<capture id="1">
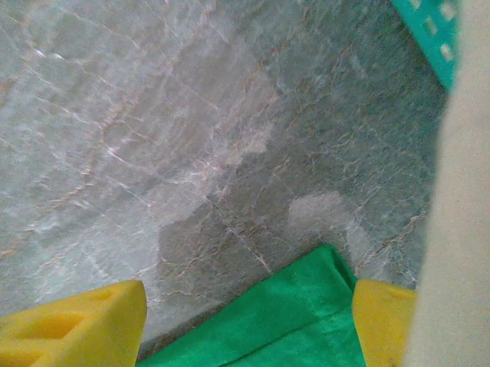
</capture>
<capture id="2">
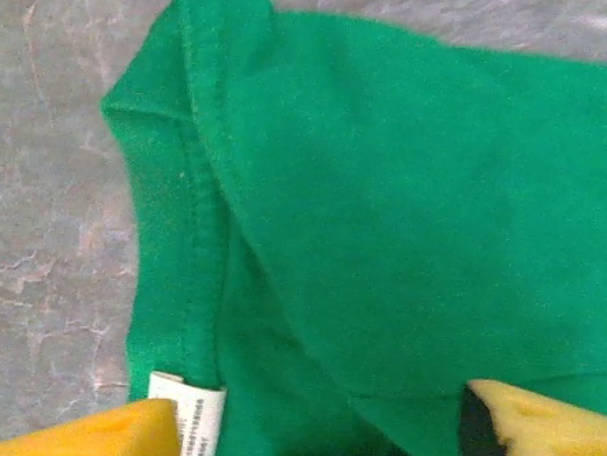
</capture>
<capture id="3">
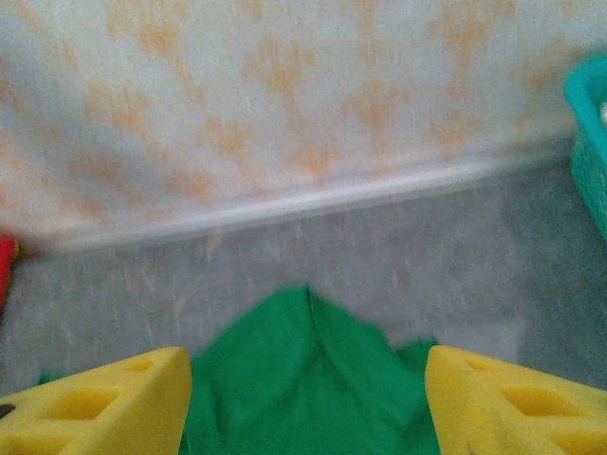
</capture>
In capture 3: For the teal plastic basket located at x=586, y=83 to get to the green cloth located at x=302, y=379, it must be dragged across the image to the left.
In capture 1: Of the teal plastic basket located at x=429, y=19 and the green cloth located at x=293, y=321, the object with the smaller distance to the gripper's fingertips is the green cloth.
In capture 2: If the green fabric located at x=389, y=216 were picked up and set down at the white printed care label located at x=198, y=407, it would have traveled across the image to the left.
